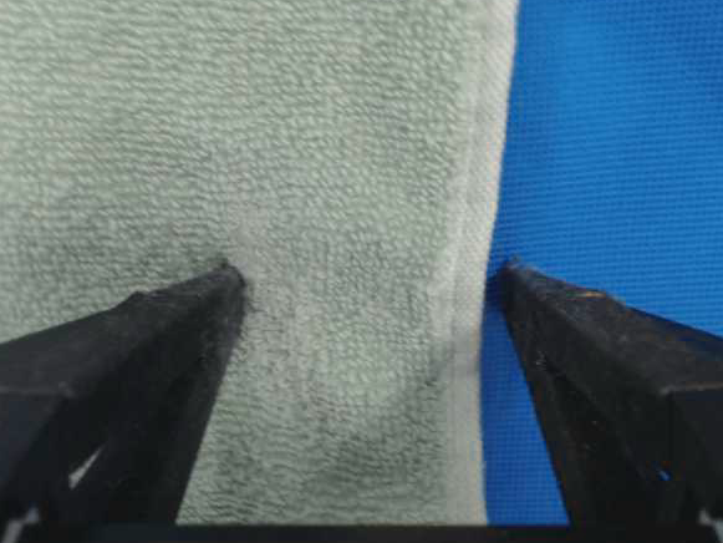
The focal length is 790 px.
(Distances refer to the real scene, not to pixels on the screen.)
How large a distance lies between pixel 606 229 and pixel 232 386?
8.6 centimetres

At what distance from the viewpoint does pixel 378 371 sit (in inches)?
6.49

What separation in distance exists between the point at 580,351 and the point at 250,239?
0.070m

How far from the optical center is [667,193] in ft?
0.542

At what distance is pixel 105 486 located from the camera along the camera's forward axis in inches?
4.93

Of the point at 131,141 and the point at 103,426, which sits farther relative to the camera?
the point at 131,141

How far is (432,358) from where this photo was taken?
0.540ft

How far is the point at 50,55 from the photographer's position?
0.151m

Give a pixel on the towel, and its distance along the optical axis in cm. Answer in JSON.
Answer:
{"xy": [243, 112], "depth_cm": 15.2}

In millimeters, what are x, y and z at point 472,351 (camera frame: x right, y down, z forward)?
(23, 17, 166)

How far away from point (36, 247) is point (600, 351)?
112 mm

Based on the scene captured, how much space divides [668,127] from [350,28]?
2.70 inches

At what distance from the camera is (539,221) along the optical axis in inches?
6.65

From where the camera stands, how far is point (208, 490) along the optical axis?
0.175 metres

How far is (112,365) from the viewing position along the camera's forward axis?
0.349 feet

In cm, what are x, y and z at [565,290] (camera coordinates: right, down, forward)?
(3.5, 0.3, 13.8)

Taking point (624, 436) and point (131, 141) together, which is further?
point (131, 141)

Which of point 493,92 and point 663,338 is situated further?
point 493,92
